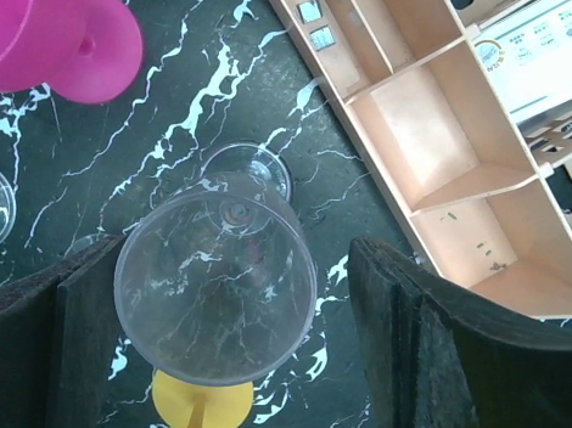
**Question:** Estimate the camera's range to the point at (368, 140).
**Answer:** The depth is 11.4 inches.

**Question:** Is the point at (543, 66) nearer than 20 inches to the camera or not? (yes/no)
**Answer:** yes

**Question:** If I'm looking through this camera, how far away is the point at (458, 238)?
**Answer:** 13.4 inches, roughly.

